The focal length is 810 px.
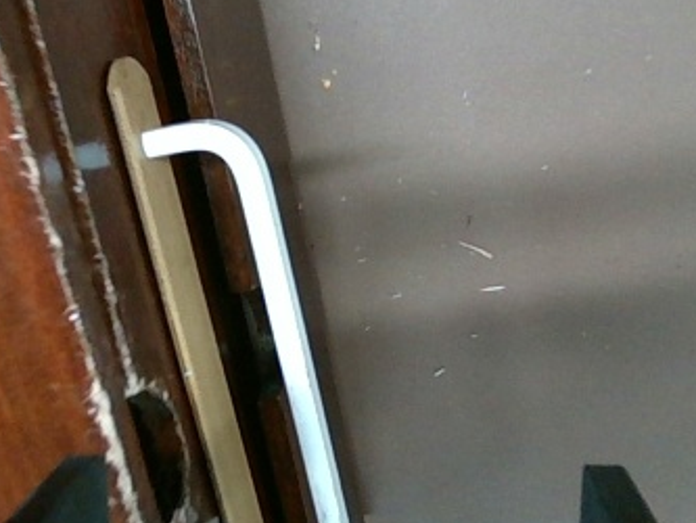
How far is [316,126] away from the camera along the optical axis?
0.37m

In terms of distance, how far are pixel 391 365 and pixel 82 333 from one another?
23.9 centimetres

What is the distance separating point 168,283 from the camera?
22.1 centimetres

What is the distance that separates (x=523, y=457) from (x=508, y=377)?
0.04 m

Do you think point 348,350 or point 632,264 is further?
point 348,350

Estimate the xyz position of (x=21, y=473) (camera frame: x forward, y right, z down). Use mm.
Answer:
(194, -78, 50)

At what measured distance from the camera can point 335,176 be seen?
1.246ft

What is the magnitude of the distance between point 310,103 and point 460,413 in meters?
0.17

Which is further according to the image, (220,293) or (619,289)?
(619,289)

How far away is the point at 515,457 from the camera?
41.3cm

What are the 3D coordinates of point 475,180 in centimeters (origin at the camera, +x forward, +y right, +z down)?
(37.5, 5.9, -3.8)

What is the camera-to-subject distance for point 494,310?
392mm

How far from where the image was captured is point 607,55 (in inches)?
13.89

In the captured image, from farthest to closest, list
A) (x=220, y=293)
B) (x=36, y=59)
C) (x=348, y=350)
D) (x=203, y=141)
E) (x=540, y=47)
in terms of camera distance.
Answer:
(x=348, y=350), (x=540, y=47), (x=220, y=293), (x=203, y=141), (x=36, y=59)

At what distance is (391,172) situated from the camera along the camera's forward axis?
0.38 meters

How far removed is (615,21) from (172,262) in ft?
0.76

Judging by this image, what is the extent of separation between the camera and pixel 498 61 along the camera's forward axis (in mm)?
358

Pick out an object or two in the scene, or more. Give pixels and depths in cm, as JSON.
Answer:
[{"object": "white bar handle", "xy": [279, 323], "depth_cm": 23.3}]
